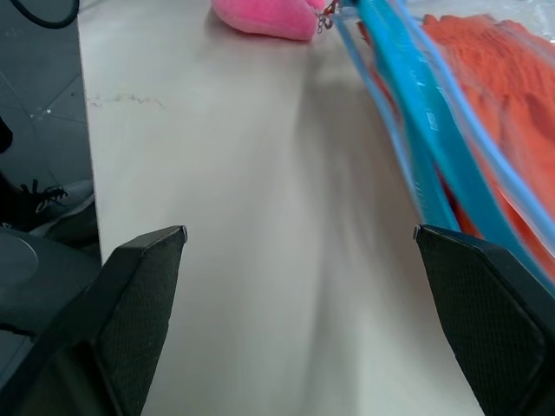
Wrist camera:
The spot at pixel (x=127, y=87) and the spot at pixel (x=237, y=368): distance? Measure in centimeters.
~20.1 cm
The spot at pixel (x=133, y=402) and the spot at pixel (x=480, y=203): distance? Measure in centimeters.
~11.7 cm
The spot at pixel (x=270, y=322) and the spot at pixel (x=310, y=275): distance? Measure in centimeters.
~3.0 cm
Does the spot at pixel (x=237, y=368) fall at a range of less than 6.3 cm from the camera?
no
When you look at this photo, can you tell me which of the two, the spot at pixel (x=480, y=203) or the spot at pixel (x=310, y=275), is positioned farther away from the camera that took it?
the spot at pixel (x=310, y=275)
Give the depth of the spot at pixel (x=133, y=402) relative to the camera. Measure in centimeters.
~6.4 cm
